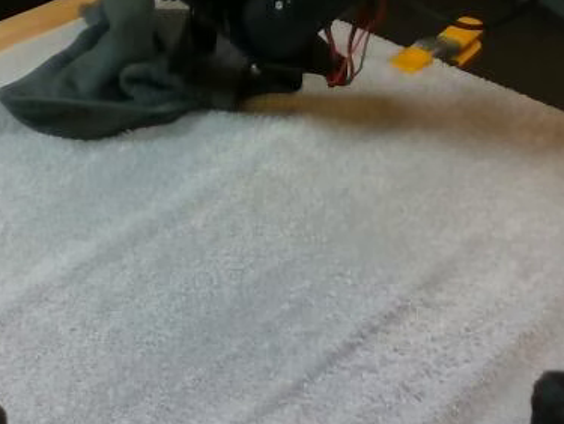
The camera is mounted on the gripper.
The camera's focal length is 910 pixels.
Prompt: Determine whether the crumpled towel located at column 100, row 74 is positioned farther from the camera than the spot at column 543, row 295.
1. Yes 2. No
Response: 1

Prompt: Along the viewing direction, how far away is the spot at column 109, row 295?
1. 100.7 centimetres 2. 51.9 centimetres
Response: 2

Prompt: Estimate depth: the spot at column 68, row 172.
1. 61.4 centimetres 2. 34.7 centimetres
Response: 1

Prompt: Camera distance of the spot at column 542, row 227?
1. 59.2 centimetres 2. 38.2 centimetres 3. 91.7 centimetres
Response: 1

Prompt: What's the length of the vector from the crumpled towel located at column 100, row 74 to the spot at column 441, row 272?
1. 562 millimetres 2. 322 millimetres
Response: 2

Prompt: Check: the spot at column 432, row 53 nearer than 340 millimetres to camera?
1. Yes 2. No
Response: 2

